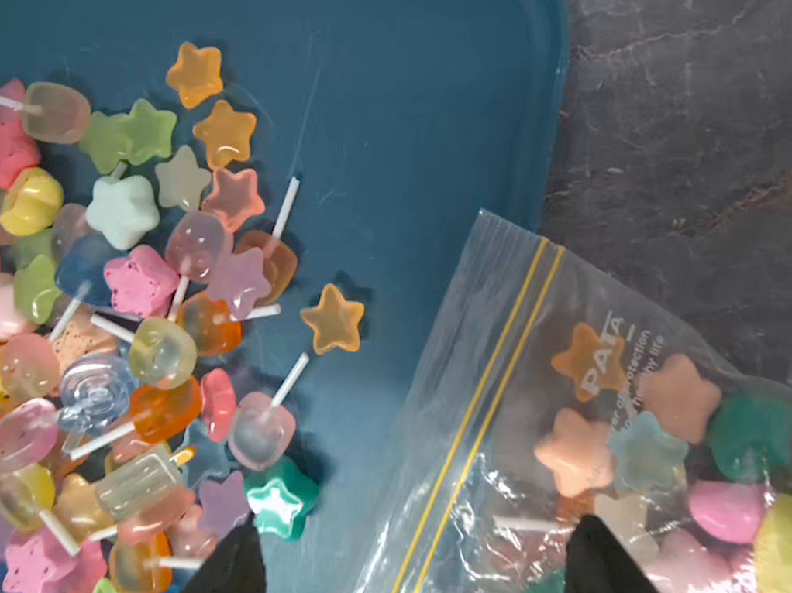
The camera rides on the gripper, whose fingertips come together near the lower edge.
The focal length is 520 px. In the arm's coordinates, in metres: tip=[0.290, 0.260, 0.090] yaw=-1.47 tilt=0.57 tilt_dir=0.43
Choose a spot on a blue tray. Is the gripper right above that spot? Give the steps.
Blue tray: pixel (387, 27)
Spot straight below the gripper: (457, 454)
Error right in the image ≈ -0.025 m
Error up in the image ≈ 0.134 m
Image right, in the arm's axes = (cos(yaw), sin(yaw)) = (cos(-1.47), sin(-1.47)) = (0.101, -0.995)
Image up, in the arm's axes = (-sin(yaw), cos(yaw)) = (0.995, 0.101)
Move = error right · image right + error up · image up = -0.025 · (0.101, -0.995) + 0.134 · (0.995, 0.101) = (0.131, 0.038) m
Target = tip + move = (0.290, 0.260) + (0.131, 0.038) = (0.421, 0.298) m
Distance to move = √(0.131² + 0.038²) = 0.136 m
Lined up (within 0.02 m)? 0.136 ≥ 0.02, so no
